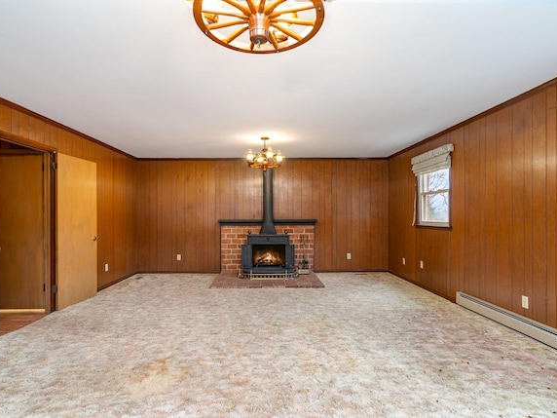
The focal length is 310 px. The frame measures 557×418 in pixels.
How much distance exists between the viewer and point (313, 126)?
4.12 m

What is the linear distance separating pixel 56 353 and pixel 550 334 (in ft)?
14.3

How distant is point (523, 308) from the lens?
322cm

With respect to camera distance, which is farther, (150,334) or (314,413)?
(150,334)

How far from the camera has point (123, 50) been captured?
83.4 inches

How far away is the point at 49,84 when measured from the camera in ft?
8.69

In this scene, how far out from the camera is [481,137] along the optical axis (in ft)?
12.5

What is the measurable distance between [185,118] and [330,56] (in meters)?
2.06

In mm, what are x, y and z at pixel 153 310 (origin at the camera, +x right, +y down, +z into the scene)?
(-1591, 1285, 3872)

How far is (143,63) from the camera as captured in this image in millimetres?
2314

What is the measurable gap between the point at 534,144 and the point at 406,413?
2.77 meters

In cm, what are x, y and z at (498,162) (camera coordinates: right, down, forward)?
(243, -52, 355)

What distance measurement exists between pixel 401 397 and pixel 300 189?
4726mm

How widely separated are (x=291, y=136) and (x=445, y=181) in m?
2.38

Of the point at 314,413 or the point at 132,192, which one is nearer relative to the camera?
the point at 314,413

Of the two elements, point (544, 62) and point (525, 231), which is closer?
point (544, 62)

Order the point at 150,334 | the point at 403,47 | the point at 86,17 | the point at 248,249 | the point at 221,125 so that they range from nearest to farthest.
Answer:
the point at 86,17
the point at 403,47
the point at 150,334
the point at 221,125
the point at 248,249

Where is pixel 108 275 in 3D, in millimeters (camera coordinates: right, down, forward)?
(-2906, 1130, 5179)

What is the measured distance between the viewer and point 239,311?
3869 mm

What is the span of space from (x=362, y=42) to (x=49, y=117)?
365 cm

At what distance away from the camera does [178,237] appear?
6.34 metres

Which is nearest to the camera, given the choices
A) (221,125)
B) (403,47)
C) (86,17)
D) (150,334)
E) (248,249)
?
(86,17)

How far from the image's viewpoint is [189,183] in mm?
6361
